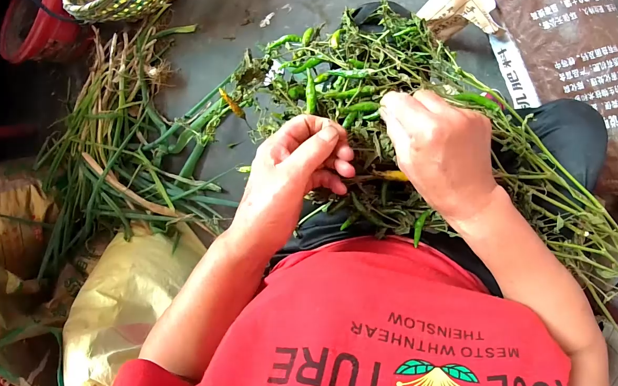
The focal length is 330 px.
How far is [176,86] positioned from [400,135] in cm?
72.9

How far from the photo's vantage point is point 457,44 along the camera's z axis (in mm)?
691

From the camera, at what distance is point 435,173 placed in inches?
8.64

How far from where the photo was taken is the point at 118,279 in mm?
604

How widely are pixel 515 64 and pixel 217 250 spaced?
0.65 meters

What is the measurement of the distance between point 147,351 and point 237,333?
160mm

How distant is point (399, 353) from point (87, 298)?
67.4 centimetres

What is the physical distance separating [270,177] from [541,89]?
0.58 metres

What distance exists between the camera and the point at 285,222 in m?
0.25

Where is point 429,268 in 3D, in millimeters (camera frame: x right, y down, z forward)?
(109, 69, 274)

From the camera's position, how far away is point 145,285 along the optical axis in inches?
24.96

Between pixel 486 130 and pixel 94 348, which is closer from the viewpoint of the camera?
pixel 486 130

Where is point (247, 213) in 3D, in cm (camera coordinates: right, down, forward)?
(-4.7, 1.5, 24.4)

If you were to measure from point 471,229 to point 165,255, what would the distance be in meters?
0.69

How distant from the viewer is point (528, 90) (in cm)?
53.5

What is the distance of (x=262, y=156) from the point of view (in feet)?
0.84

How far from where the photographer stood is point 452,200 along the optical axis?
0.22 m

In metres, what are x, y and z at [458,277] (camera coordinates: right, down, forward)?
(0.143, 0.081, 0.281)

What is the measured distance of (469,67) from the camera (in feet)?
2.28
